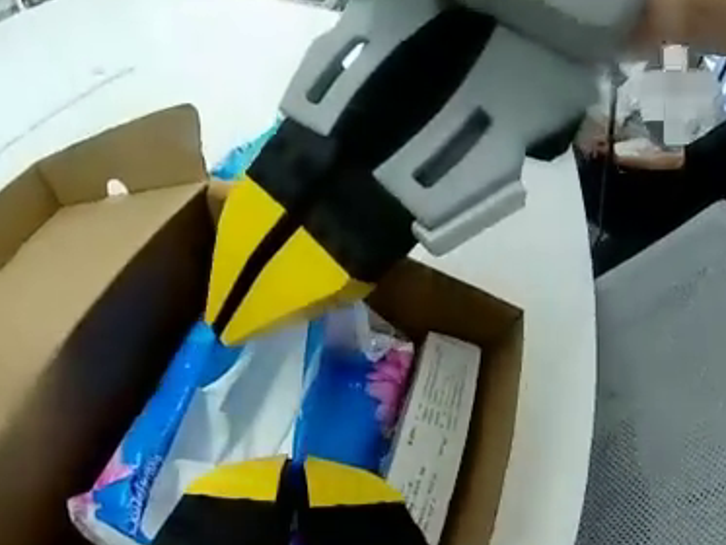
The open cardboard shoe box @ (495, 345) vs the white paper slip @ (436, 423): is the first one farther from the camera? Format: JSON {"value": true}
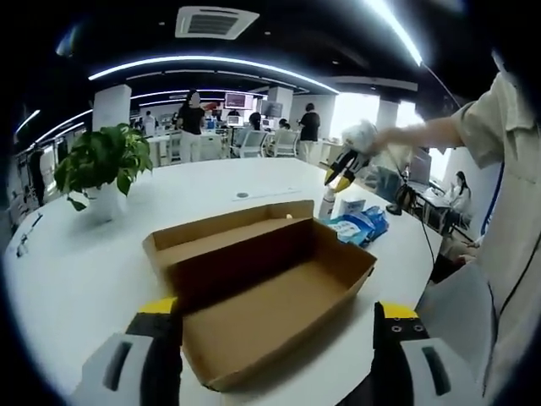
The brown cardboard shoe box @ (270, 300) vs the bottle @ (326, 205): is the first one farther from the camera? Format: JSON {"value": false}
